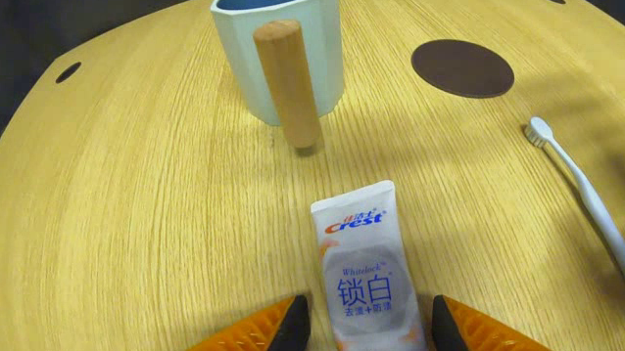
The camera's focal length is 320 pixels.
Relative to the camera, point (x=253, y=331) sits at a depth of 12 cm.
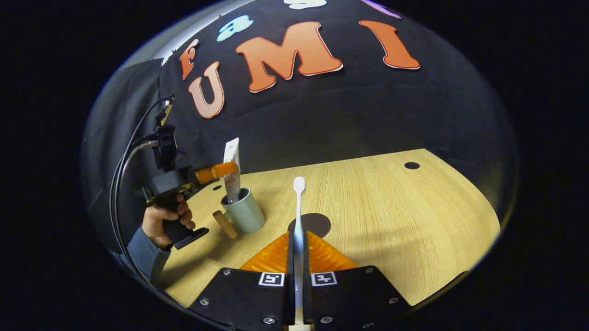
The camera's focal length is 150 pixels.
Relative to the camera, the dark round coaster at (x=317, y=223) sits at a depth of 28 cm.
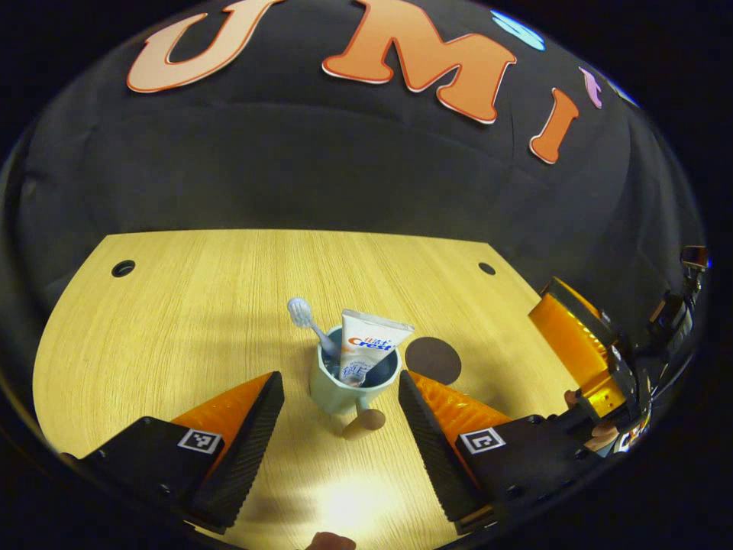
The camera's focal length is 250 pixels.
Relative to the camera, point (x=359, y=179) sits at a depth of 49 cm.
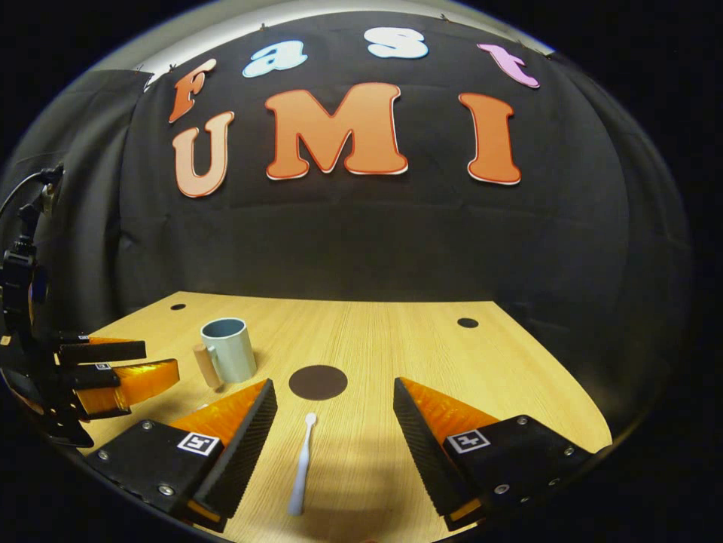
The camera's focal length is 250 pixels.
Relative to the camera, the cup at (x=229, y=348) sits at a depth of 29 cm.
